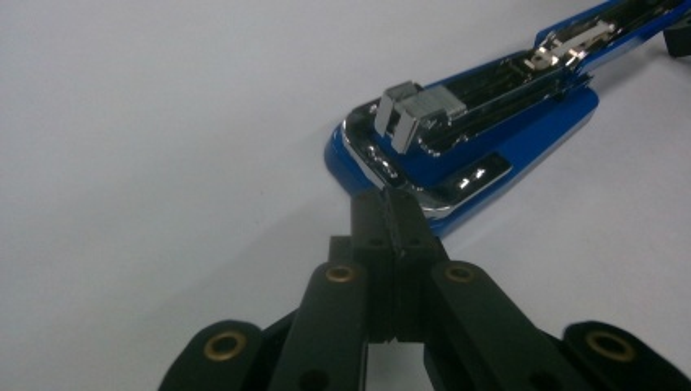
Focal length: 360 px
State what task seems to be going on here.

The gripper seems to be reaching for or handling an open blue stapler.

Where along the depth axis is the spot at (x=23, y=274), counting from the camera (centimetres)?

10.4

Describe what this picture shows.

A black two-fingered gripper with its tips together is in front of an open blue and silver stapler lying on a plain, pale surface.

Estimate the distance from the camera to the spot at (x=448, y=49). (Unit: centimetres)

19.5

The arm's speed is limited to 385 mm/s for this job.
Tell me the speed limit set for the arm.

The arm's speed limit is 385 mm/s.

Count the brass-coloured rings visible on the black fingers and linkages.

There are four brass-coloured rings visible.

